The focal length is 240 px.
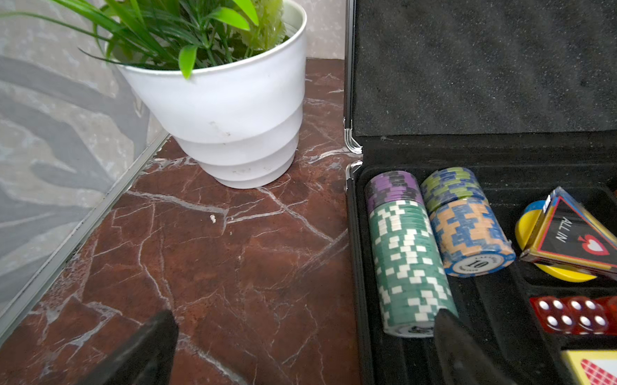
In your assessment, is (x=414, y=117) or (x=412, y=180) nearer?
(x=412, y=180)

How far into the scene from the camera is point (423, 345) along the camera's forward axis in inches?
5.37

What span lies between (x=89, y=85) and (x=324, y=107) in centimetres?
26.1

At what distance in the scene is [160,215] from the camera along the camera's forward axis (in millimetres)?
213

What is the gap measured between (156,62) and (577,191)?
30.6 cm

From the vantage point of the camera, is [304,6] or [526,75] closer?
[526,75]

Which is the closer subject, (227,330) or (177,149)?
(227,330)

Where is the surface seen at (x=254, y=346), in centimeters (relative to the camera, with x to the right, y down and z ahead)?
(-3.4, 9.1, 15.1)

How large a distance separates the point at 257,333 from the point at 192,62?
154 mm

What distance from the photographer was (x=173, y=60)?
0.13 meters

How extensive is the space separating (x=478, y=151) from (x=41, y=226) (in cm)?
40.3

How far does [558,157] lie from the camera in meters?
0.17

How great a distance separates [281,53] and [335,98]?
0.18 metres

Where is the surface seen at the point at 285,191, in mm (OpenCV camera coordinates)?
(-20, -1, 221)

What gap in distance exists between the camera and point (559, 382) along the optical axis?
112mm

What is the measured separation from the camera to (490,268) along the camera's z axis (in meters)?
0.15

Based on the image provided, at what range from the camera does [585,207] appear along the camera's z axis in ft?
0.58

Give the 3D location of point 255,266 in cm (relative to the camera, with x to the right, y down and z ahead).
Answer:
(-4.0, 5.3, 18.1)

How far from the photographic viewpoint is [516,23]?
0.513ft

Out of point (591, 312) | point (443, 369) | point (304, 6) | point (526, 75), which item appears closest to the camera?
point (443, 369)

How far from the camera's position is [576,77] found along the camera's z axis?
0.553 ft

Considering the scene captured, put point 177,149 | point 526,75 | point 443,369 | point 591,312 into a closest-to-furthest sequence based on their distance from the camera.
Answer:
1. point 443,369
2. point 591,312
3. point 526,75
4. point 177,149

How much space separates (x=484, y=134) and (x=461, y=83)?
0.05 meters
